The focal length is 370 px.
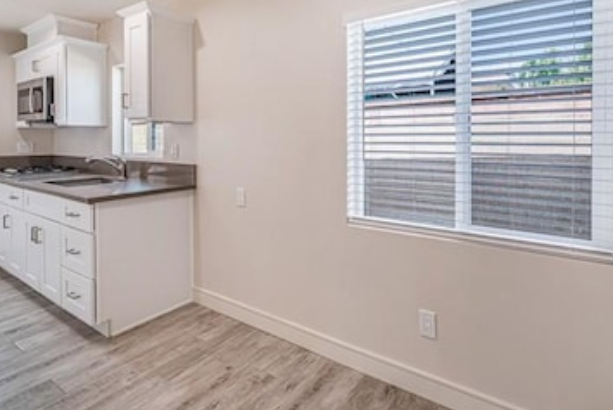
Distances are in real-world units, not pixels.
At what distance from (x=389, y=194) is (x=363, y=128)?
0.38m

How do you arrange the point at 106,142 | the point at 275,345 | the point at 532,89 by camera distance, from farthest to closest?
the point at 106,142
the point at 275,345
the point at 532,89

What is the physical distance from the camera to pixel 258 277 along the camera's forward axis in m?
2.62

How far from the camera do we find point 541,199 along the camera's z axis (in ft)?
4.64

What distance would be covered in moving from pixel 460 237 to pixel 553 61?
2.77ft

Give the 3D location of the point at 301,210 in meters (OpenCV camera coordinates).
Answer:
(0.00, 0.00, 2.27)

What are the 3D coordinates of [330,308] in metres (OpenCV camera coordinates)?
(0.18, 0.55, 2.23)

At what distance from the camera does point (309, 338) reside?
237 centimetres

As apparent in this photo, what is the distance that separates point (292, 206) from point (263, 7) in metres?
1.28

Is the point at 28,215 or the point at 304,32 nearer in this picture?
the point at 304,32

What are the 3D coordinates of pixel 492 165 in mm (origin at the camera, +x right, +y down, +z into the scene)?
(835, -182, 1515)

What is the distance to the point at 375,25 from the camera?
69.9 inches

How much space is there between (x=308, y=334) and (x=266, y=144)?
1.16 meters

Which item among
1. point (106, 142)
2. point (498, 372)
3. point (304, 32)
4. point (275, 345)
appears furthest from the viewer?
point (106, 142)

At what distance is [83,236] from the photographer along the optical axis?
2621mm

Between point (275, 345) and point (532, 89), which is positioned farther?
point (275, 345)

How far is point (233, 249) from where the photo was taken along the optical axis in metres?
2.76

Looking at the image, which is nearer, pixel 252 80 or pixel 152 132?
pixel 252 80

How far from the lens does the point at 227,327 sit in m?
2.72

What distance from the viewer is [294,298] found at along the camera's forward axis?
243cm

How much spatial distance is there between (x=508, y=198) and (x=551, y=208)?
0.56 ft

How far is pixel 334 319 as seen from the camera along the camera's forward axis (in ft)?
7.31

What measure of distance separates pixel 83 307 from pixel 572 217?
280 centimetres
